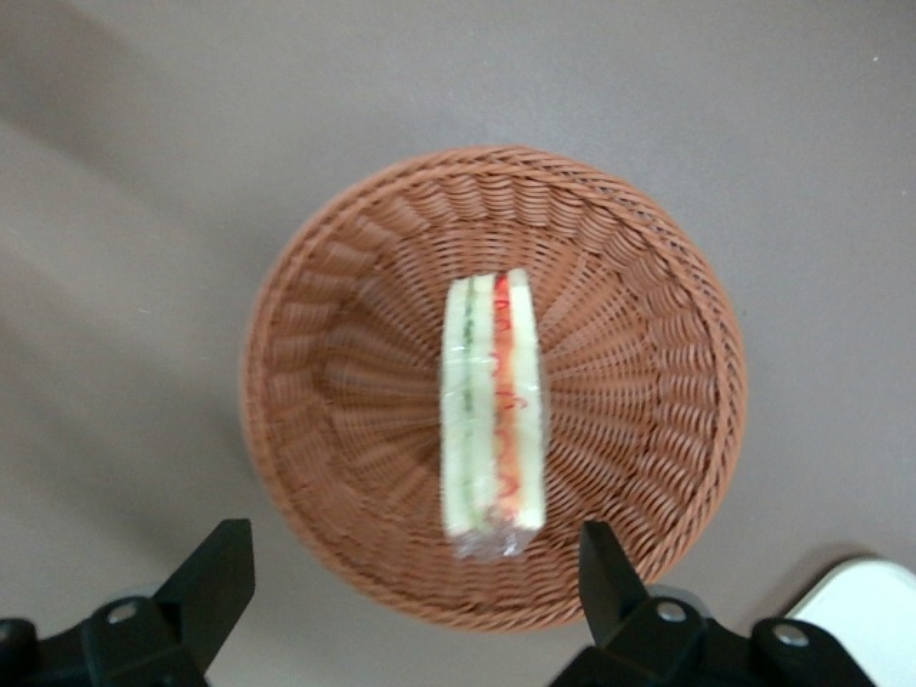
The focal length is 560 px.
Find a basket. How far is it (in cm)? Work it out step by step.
Location: (288, 372)
Endpoints: (279, 509), (710, 269)
Size in the image = sqrt((710 - 279)^2 + (509 - 269)^2) = 493 px
True size ≈ 28.8 cm
Distance from the camera = focal length * true size / size in the image = 560 * 28.8 / 493 = 32.7 cm
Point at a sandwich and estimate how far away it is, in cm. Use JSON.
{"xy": [490, 408], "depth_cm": 27.9}
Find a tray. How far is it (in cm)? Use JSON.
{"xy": [873, 617], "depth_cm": 38.3}
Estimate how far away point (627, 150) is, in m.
0.34
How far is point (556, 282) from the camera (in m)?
0.34
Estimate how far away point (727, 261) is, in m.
0.35
